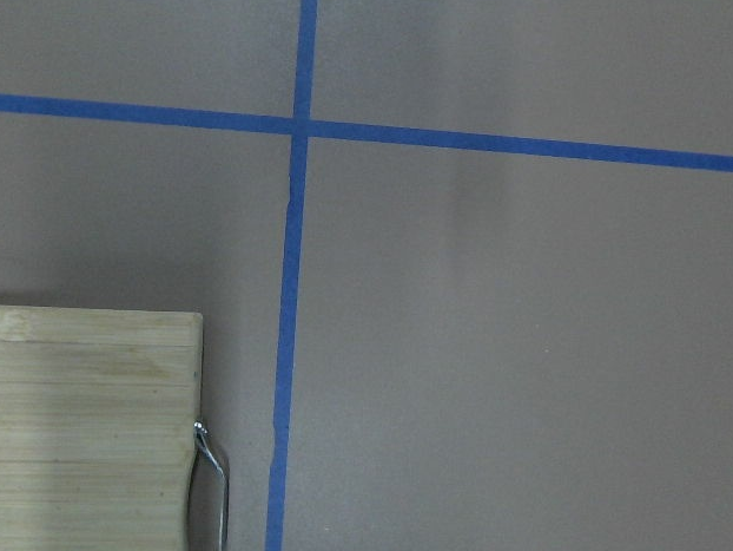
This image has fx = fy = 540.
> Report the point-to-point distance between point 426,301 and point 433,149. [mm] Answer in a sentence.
Measured in 3D, the distance from point 426,301 to point 433,149 is 94 millimeters.
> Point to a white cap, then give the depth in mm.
I don't see a white cap.
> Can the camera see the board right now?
yes
